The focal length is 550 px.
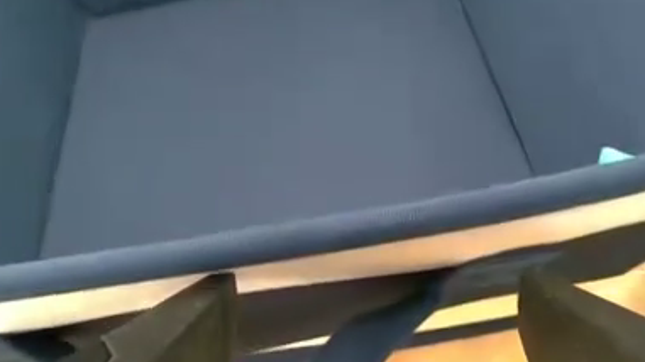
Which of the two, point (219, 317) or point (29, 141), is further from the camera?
point (29, 141)

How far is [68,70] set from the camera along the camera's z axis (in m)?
0.333

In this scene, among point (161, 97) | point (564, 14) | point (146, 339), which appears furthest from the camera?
point (161, 97)

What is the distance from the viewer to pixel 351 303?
13.1 cm

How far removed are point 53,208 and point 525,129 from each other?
0.237 m

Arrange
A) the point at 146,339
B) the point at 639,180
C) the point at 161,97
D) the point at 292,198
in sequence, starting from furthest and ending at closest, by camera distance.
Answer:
the point at 161,97 > the point at 292,198 > the point at 639,180 > the point at 146,339

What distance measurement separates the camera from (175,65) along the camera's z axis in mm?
332

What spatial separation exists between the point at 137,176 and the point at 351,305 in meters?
0.187

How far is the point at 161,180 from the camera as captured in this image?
28.1 centimetres

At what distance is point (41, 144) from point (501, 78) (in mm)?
241

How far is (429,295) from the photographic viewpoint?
128 mm

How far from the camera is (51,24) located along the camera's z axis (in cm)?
32.7

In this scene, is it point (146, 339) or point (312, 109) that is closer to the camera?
point (146, 339)

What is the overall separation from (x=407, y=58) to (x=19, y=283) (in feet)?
0.821

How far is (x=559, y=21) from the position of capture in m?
0.221

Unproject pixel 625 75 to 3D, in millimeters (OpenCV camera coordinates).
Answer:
(101, -35, 182)

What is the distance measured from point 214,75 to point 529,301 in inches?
10.18

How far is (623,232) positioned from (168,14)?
31.9 cm

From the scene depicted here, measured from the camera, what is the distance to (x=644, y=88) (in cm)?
17.3

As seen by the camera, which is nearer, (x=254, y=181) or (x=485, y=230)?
(x=485, y=230)

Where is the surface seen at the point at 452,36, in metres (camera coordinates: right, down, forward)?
(0.074, -0.082, 0.315)

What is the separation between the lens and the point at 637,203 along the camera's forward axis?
103mm

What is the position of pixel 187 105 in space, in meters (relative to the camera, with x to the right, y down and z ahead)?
(-0.076, -0.042, 0.311)
